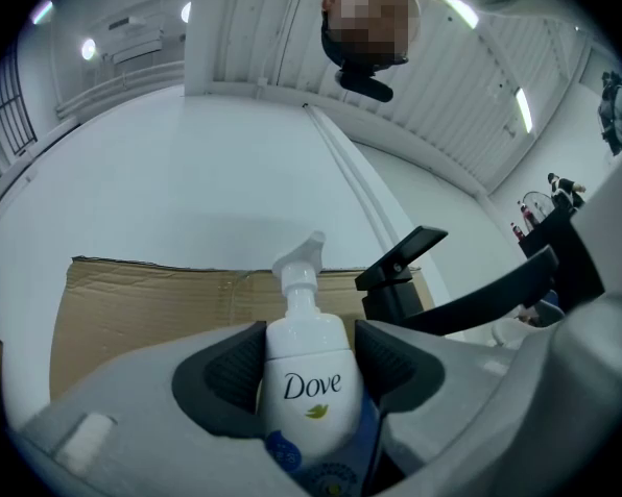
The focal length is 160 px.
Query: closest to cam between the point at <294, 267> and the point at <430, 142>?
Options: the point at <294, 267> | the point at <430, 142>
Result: the point at <294, 267>
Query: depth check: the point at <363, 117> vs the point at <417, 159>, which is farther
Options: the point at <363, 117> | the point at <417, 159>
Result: the point at <417, 159>
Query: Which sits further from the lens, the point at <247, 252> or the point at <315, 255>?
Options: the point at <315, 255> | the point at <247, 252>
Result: the point at <247, 252>
